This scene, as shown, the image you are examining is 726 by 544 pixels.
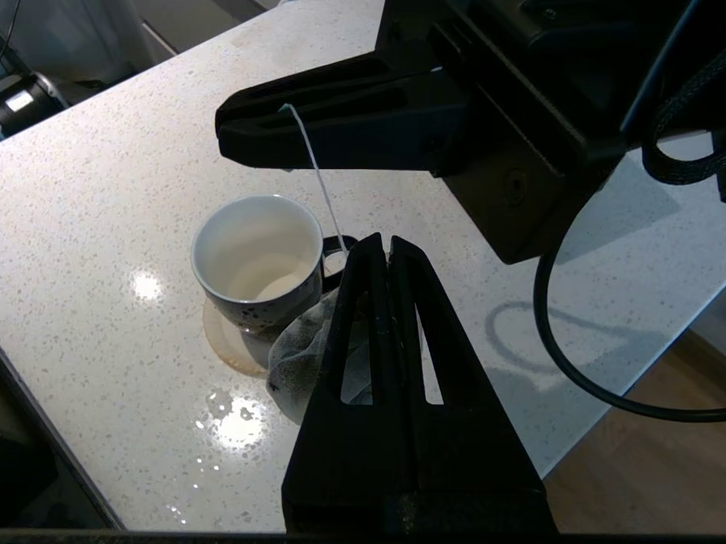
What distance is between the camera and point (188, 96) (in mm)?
558

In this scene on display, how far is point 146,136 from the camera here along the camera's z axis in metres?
0.526

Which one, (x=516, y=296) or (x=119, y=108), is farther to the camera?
(x=119, y=108)

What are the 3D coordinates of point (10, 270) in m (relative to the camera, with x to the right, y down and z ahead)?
(-0.326, -0.001, 0.438)

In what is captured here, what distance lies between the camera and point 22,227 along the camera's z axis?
1.521 ft

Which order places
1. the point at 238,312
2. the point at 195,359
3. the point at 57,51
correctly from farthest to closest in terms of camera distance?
1. the point at 57,51
2. the point at 195,359
3. the point at 238,312

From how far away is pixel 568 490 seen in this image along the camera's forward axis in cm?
104.4

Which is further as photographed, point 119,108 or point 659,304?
point 119,108

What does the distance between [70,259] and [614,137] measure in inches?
18.27

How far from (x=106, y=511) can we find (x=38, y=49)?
160.7 cm

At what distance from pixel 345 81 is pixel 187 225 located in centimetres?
35.3

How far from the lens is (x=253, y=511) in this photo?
1.119ft

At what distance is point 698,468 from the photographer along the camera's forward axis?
1.076m

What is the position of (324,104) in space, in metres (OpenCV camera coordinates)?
(-0.012, -0.050, 0.147)

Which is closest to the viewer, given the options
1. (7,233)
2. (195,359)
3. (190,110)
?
(195,359)

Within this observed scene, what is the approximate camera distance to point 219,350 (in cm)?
40.2

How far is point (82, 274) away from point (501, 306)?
0.376 m

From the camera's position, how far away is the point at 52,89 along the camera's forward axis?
110.5 cm

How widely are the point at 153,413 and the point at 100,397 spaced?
0.154ft

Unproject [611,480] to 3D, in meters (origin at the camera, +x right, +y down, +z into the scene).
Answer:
(0.529, 0.445, 1.057)

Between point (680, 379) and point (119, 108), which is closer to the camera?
point (119, 108)

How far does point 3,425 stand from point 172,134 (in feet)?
1.089

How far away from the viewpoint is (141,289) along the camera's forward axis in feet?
1.413
